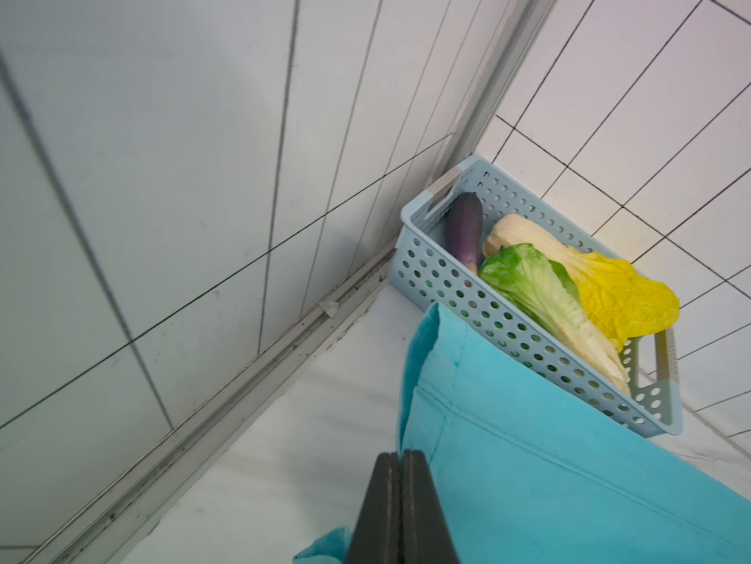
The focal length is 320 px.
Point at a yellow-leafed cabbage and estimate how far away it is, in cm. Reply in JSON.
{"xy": [623, 294], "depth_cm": 33.0}
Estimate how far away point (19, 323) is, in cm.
10.0
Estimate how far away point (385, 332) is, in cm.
31.2
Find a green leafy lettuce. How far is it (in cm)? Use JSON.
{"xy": [534, 289], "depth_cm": 29.6}
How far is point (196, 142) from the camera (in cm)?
11.6
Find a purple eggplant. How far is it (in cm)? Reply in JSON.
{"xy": [463, 231], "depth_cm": 37.5}
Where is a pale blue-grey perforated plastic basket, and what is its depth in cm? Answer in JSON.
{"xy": [466, 304], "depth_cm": 30.1}
